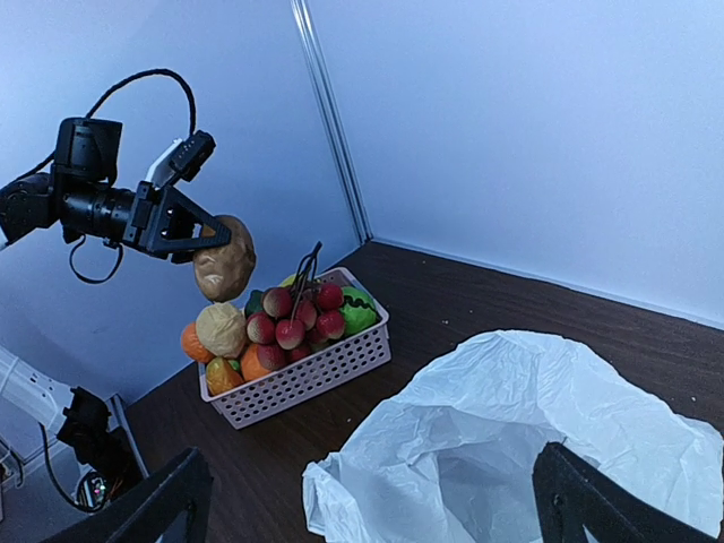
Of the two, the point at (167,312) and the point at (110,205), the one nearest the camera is the point at (110,205).
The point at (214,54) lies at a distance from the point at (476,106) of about 52 centimeters.
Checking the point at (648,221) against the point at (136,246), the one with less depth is the point at (136,246).
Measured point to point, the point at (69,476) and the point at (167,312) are 39 centimeters apart.
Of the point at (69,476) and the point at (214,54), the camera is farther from the point at (214,54).
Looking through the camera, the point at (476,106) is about 61 centimeters away.
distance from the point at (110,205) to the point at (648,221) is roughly 71 centimeters
